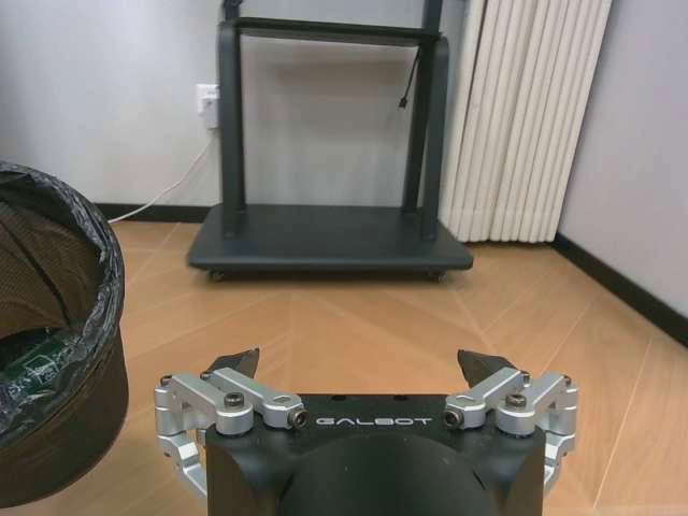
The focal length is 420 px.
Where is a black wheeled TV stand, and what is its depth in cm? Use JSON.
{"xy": [242, 237], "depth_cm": 108.7}
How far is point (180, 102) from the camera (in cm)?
125.3
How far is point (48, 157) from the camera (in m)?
1.296
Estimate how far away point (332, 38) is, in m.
1.066
